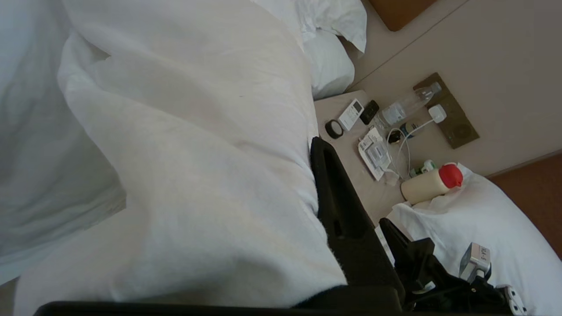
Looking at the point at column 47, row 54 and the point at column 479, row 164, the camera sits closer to the point at column 47, row 54.
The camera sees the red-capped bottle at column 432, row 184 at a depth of 872mm.
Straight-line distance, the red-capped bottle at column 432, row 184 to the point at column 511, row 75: 402mm.
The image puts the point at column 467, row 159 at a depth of 989mm.
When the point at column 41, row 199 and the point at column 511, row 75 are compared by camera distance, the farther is the point at column 511, row 75.
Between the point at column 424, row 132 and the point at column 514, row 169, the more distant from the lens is the point at column 424, row 132.
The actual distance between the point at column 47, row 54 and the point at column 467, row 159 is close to 1132mm.
